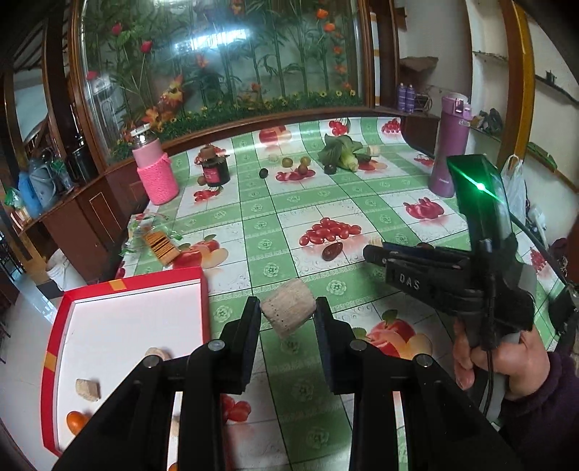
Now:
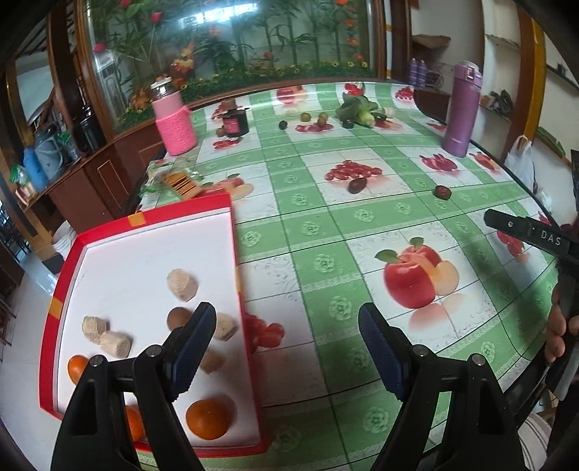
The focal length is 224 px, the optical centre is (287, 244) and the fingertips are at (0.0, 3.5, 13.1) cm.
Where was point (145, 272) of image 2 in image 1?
[126, 340]
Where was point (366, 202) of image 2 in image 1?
[339, 270]
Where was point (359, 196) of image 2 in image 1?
[333, 264]
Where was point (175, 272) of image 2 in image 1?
[152, 350]
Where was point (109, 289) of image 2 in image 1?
[96, 351]
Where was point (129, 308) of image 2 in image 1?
[115, 374]
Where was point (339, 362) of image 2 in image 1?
[300, 439]
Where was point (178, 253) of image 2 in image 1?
[155, 324]
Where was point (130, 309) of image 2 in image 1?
[116, 375]
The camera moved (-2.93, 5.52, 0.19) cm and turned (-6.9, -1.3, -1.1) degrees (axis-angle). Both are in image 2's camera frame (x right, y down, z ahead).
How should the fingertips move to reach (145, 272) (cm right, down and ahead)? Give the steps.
Same point in image 1: (126, 340)
Lens distortion: too large to triangulate
Depth by eye ≈ 21.3 cm
Right of the camera ≈ -15.9 cm
Down from the camera ≈ 3.1 cm
Offset = (right, down, depth) - fingertips = (-15.9, 3.1, 21.3) - (0.0, 3.5, 13.1) = (-15.9, -0.4, 8.2) cm
Between the fingers? no
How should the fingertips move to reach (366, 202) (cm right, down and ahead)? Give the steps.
Same point in image 1: (339, 270)
Lens distortion: too large to triangulate
Depth by eye ≈ 26.9 cm
Right of the camera ≈ 10.0 cm
Down from the camera ≈ -5.4 cm
Offset = (right, down, depth) - fingertips = (10.0, -5.4, 26.9) - (0.0, 3.5, 13.1) = (10.0, -8.9, 13.8) cm
Between the fingers? no
